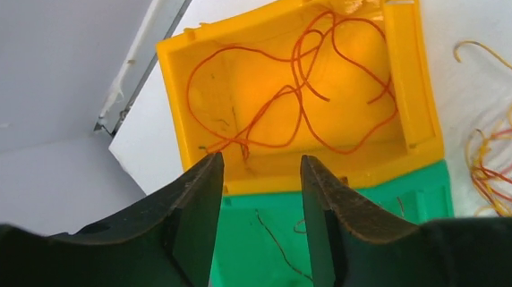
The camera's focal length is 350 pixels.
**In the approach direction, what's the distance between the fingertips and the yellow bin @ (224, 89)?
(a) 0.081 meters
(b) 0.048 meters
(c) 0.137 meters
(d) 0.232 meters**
(c)

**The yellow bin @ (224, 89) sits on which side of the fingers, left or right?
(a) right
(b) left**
(b)

